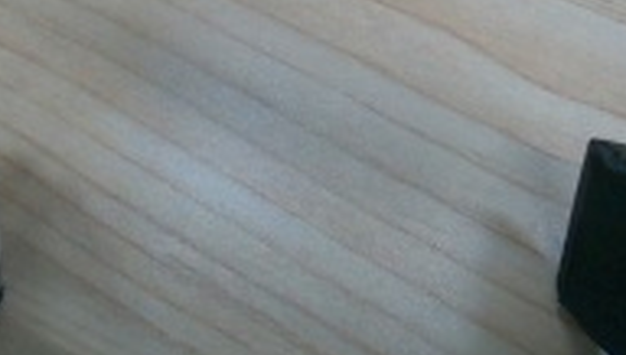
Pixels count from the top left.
Question: Estimate the distance that separates the spot at pixel x=304, y=190 and the spot at pixel x=76, y=47. [m] No need to be exact.
Answer: 0.05

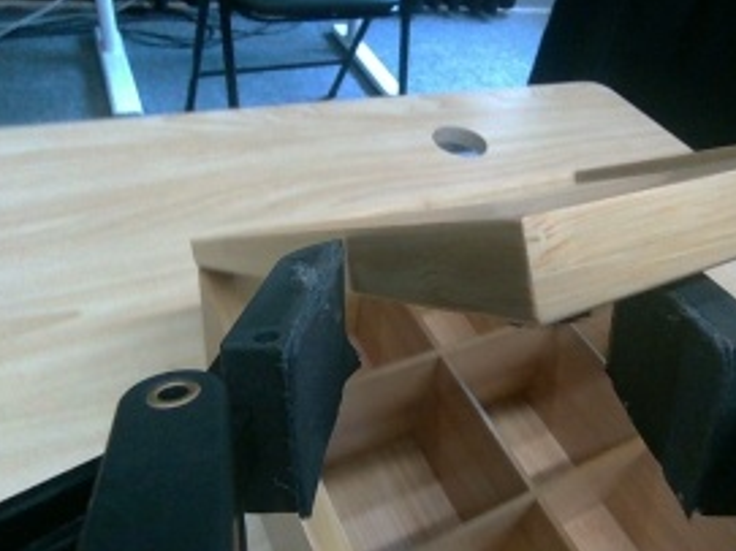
Question: Estimate the distance that separates the spot at pixel x=422, y=50 and the spot at pixel x=28, y=1. [m] No need to be exact.
Answer: 1.22

